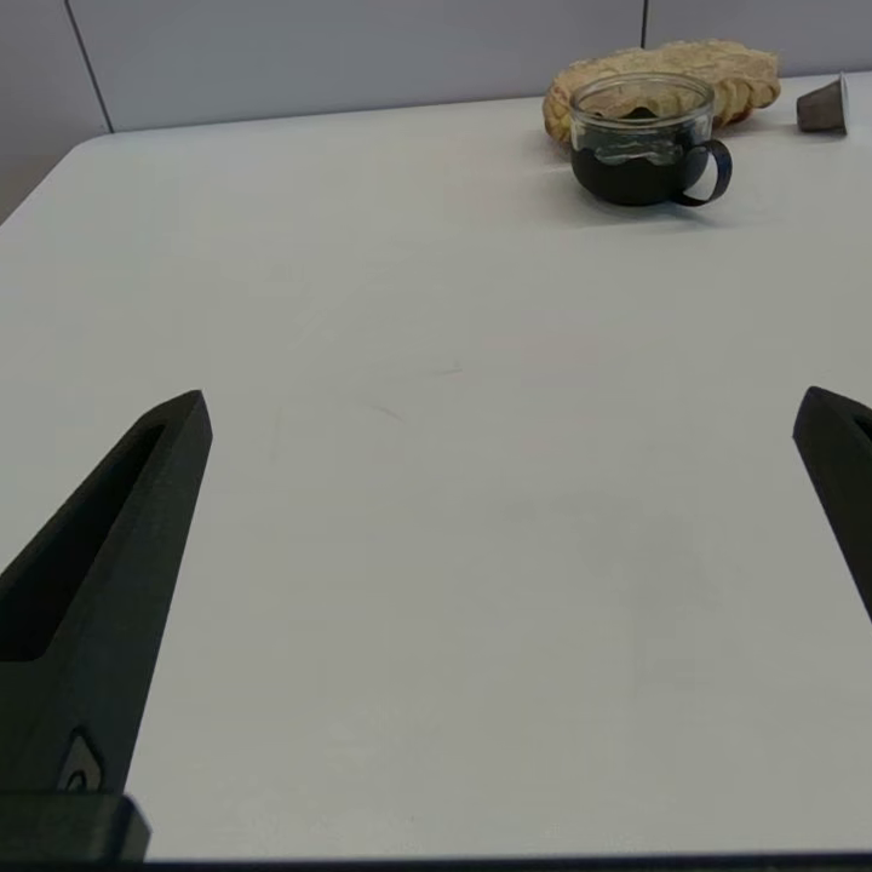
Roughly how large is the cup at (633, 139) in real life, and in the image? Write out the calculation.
Real size ≈ 7.4 cm
Opposite edges: (572, 139), (715, 139)
Size in the image = 715 - 572 = 143 px
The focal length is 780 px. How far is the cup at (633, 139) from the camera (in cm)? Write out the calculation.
Depth = focal length × real size / size in the image = 780 × 7.4 / 143 = 40.4 cm
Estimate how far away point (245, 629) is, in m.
0.241
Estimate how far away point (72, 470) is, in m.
0.305
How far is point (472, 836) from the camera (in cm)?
18.9
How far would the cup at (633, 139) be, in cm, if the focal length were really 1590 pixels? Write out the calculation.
Depth = focal length × real size / size in the image = 1590 × 7.4 / 143 = 82.3 cm
